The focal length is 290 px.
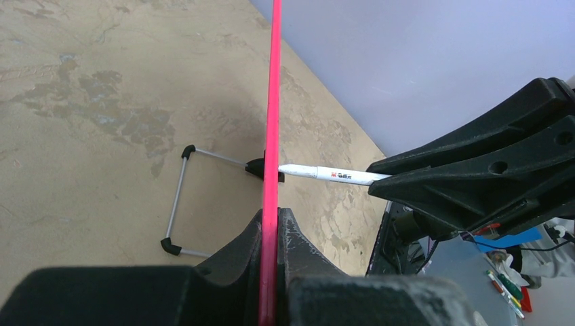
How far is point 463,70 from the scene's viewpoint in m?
0.708

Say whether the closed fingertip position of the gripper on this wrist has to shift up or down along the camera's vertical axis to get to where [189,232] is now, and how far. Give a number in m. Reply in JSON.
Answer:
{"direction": "down", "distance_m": 0.059}

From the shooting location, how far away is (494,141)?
0.187 metres

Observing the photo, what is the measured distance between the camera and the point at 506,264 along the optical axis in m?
0.925

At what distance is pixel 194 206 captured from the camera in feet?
1.271

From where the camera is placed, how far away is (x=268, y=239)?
10.7cm

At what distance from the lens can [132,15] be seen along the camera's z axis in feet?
1.609

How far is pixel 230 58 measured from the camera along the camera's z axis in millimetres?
606

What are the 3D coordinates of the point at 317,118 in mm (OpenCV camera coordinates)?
(63, -115, 709)

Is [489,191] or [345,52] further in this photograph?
[345,52]

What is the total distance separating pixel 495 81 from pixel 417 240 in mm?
425

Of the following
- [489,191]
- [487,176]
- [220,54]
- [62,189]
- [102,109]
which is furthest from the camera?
[220,54]

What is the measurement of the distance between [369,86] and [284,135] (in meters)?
0.367

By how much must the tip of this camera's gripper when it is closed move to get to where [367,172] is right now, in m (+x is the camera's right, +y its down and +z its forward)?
(0.063, -0.020, 0.067)

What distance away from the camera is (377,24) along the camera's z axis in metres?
0.738

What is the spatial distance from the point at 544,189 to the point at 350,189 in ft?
1.555

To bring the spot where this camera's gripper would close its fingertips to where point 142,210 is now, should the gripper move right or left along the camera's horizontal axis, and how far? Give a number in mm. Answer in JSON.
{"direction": "left", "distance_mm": 170}

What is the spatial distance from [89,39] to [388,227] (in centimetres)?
64.0

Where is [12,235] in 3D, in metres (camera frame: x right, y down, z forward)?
(-0.253, 0.063, 0.261)

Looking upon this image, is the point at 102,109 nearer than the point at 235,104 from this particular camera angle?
Yes

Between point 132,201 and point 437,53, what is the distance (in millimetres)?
734

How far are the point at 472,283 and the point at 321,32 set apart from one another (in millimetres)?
798

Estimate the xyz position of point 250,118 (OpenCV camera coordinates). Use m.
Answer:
(-0.078, -0.089, 0.550)

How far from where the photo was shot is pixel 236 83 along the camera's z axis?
0.577m

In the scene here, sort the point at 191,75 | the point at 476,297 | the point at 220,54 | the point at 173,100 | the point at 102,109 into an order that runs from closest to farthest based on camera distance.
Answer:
the point at 102,109 < the point at 173,100 < the point at 191,75 < the point at 220,54 < the point at 476,297

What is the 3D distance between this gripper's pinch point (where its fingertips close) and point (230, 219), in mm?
281

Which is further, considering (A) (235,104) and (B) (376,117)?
(B) (376,117)
